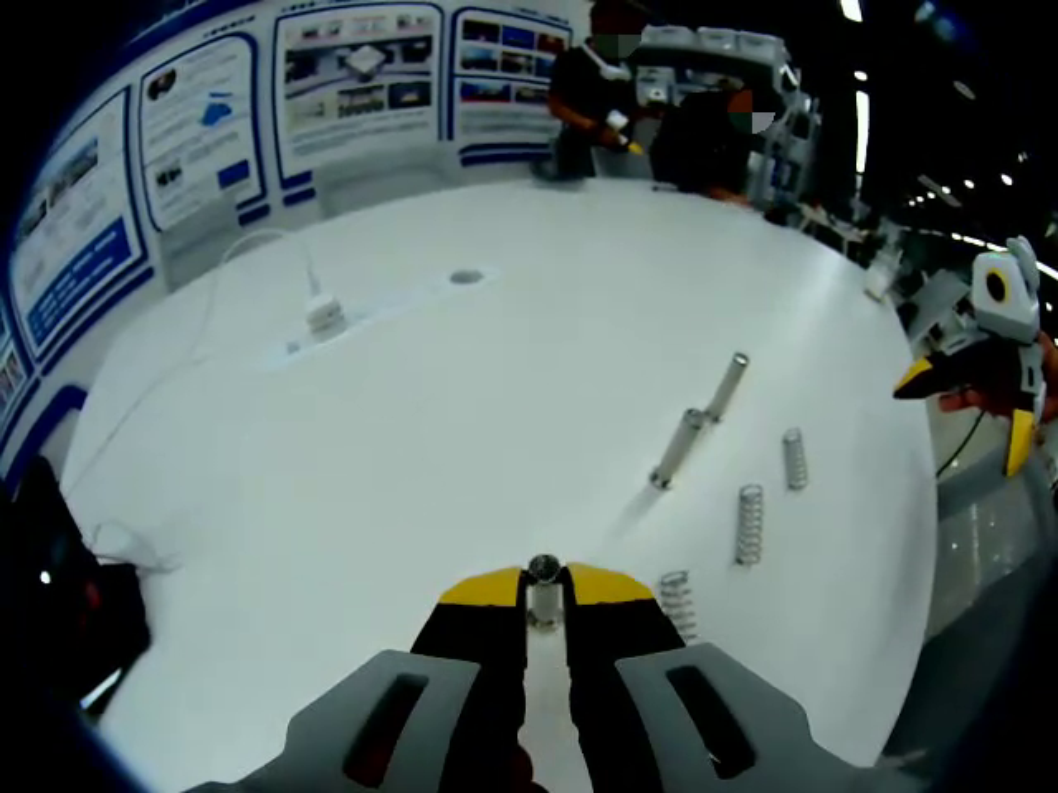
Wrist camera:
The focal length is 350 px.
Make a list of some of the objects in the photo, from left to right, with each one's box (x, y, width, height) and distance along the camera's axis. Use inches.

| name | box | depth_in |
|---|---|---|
| white power plug | [306, 292, 41, 47] | 10.7 |
| metal spring | [658, 570, 40, 74] | 6.0 |
| metal spring | [736, 484, 28, 81] | 7.4 |
| metal spring | [784, 428, 24, 63] | 8.3 |

